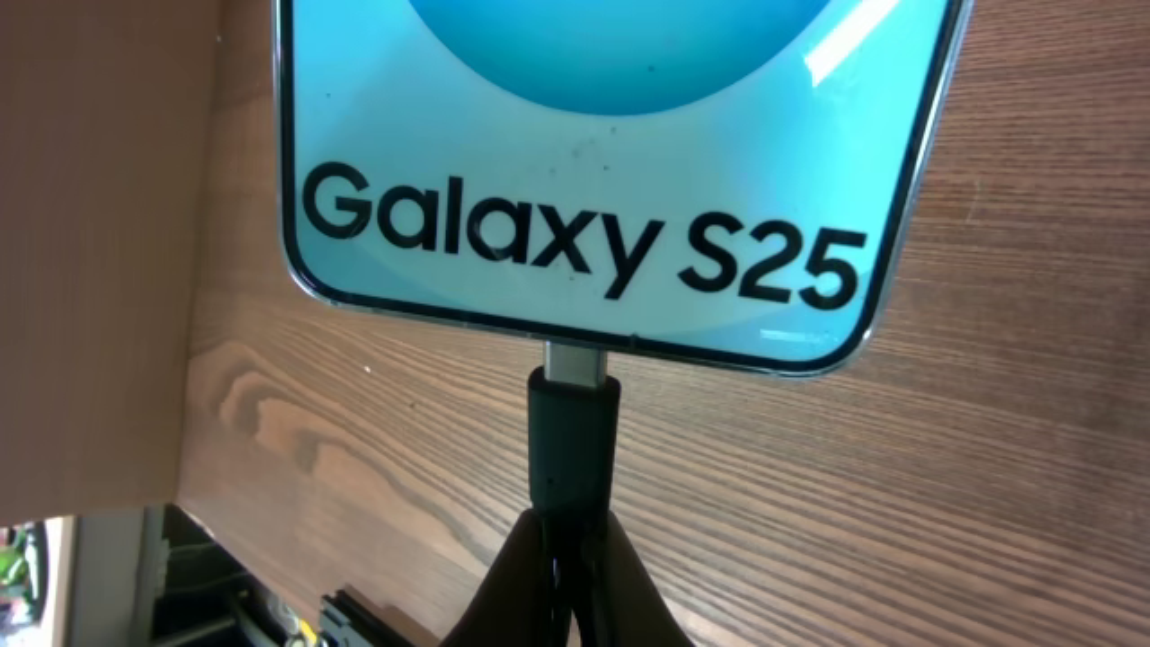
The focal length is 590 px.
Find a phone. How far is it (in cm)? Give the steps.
Pixel: (608, 173)
Opposite edges: (281, 187), (915, 187)
Size in the image = 915 − 281 = 634 px
Physical size ≈ 6.9 cm
Depth = focal length × physical size ÷ size in the image = 590 × 6.9 ÷ 634 = 6.4 cm
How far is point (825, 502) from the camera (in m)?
0.270
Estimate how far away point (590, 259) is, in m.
0.064
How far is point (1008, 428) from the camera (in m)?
0.230
